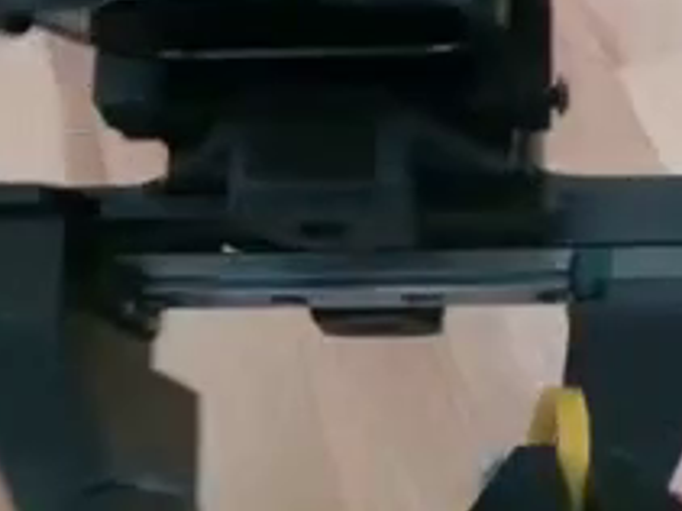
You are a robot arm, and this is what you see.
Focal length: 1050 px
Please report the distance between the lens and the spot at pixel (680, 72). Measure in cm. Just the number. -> 38.1
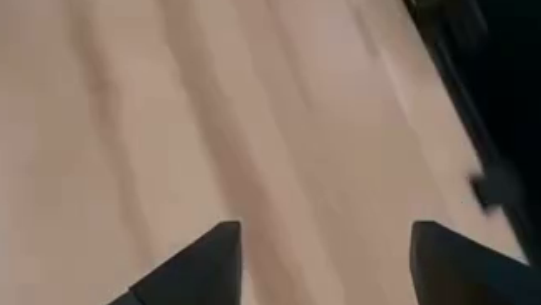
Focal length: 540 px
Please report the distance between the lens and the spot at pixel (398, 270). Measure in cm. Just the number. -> 30.0
